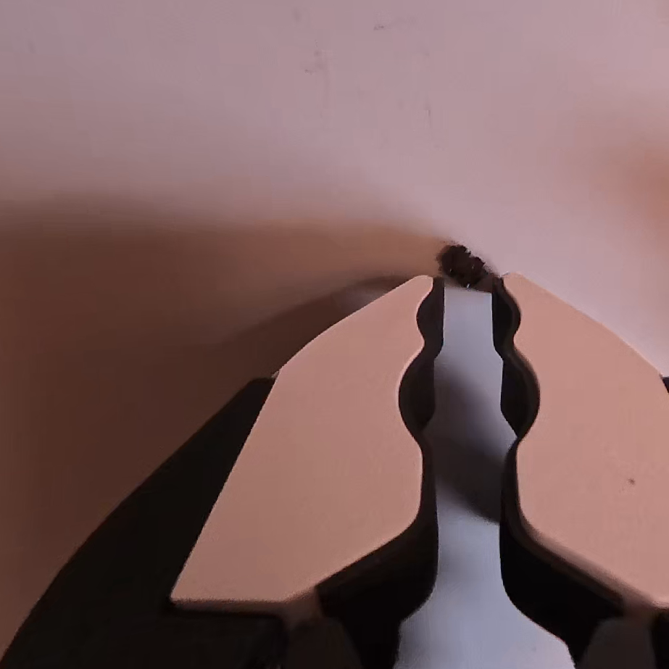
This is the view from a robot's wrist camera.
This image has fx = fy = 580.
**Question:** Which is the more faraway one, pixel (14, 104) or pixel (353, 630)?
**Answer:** pixel (14, 104)

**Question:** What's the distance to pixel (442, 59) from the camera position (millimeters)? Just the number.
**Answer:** 141

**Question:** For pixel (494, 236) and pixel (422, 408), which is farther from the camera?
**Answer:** pixel (494, 236)

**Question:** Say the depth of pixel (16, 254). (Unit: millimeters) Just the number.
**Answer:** 176

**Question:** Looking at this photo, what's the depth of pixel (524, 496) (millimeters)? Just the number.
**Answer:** 71

